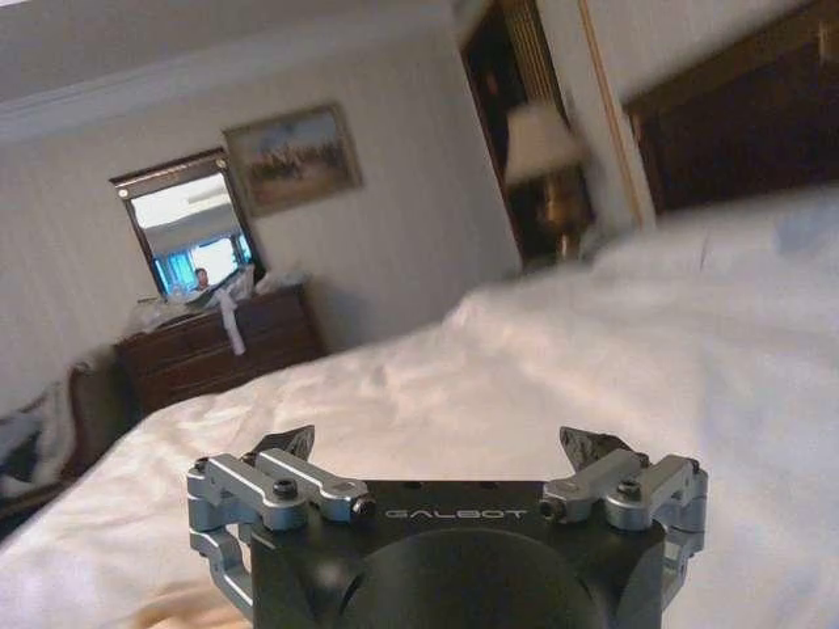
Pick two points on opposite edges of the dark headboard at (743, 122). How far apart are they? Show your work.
Real size ≈ 46.0 cm
Edge pixels: (729, 45), (757, 194)
Apparent size = √((757 − 729)² + (194 − 45)²) = 152 px
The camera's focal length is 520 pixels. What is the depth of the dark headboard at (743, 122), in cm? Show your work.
Distance from the camera = focal length × real size / apparent size = 520 × 46.0 / 152 = 157.4 cm
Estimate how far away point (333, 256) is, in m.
3.640
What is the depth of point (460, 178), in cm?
374.5
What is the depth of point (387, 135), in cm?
362.2
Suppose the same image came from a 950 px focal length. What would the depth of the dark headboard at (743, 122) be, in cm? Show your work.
Distance from the camera = focal length × real size / apparent size = 950 × 46.0 / 152 = 287.5 cm
